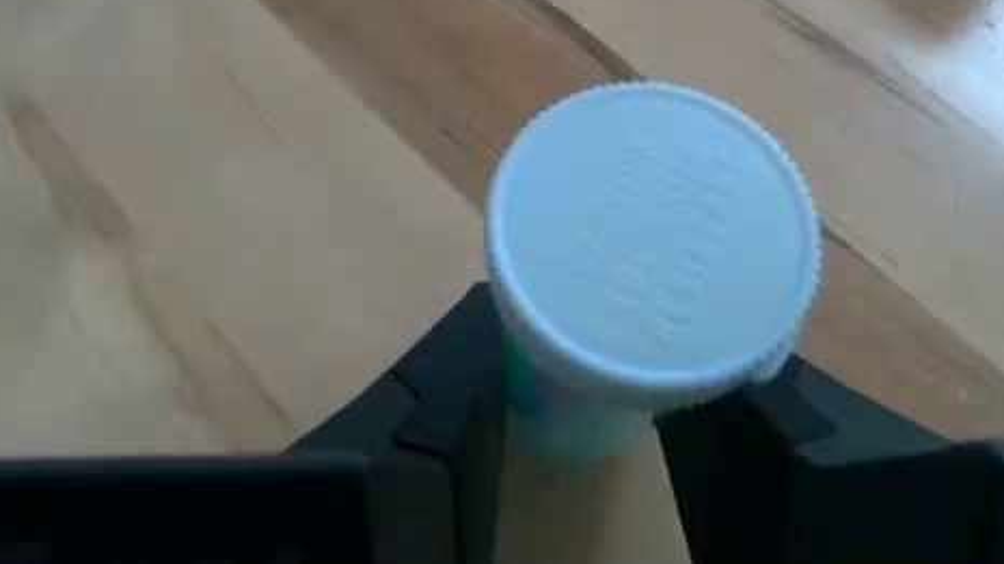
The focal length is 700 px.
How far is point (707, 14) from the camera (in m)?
0.15
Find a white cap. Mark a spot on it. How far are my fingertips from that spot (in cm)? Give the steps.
Where the fingertips would meet: pixel (582, 308), depth ≈ 10.9 cm
White cap: pixel (653, 219), depth ≈ 6.1 cm
Forward = object depth − fingertip depth = 6.1 − 10.9 = -4.8 cm
Right of the fingertips ≈ 0.1 cm
Down from the fingertips ≈ -1.6 cm
Total distance = √(forward² + right² + down²) = √((-4.8)² + 0.1² + (-1.6)²) = 5.1 cm
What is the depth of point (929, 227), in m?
0.13
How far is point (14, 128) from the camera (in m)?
0.12
